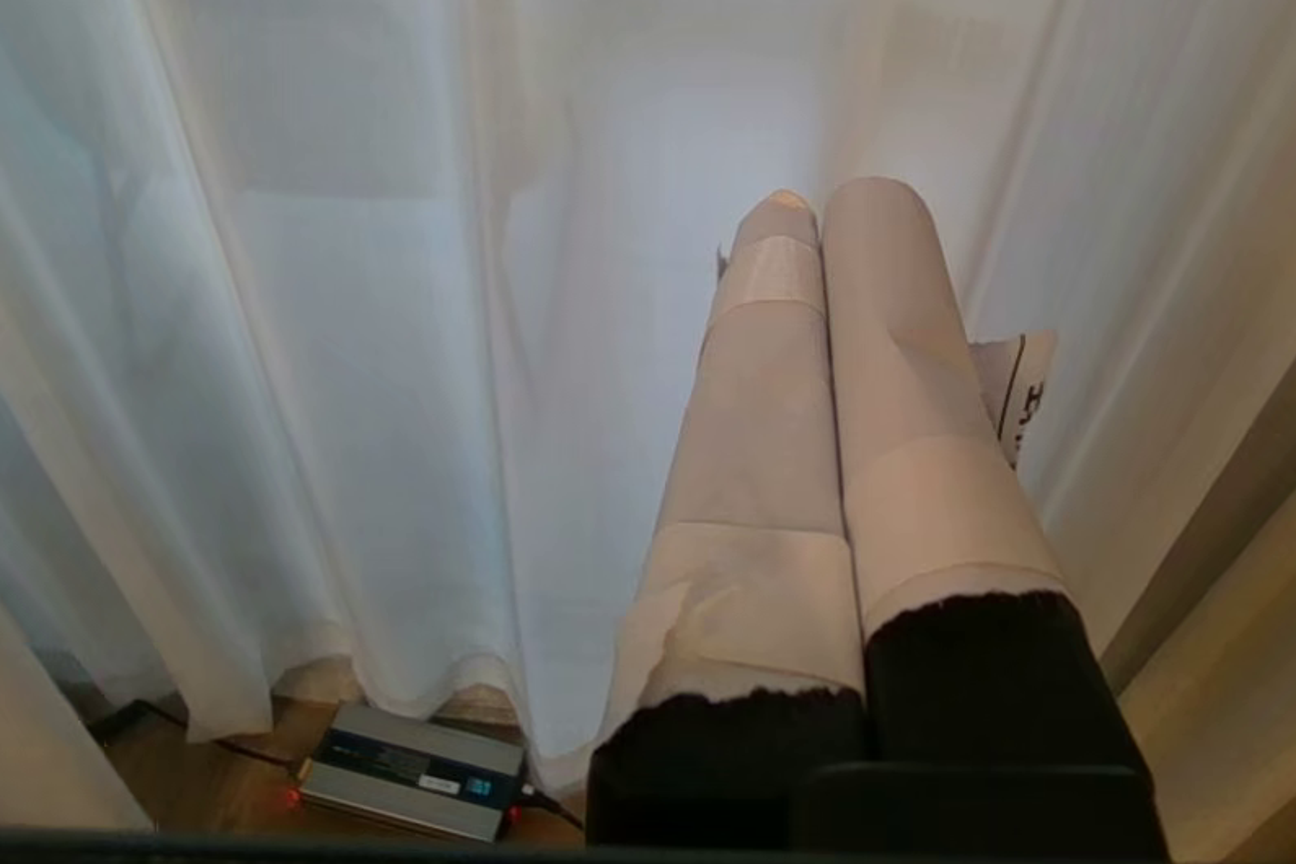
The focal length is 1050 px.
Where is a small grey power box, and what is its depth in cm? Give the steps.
Pixel: (411, 770)
Edges: (315, 749), (517, 800)
Span in the image = √((517 − 315)² + (800 − 749)²) = 208 px
Actual span ≈ 22.4 cm
Distance from the camera = focal length × actual span / span in the image = 1050 × 22.4 / 208 = 113.1 cm
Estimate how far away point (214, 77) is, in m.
0.603
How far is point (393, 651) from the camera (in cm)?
108.8
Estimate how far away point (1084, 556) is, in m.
0.708
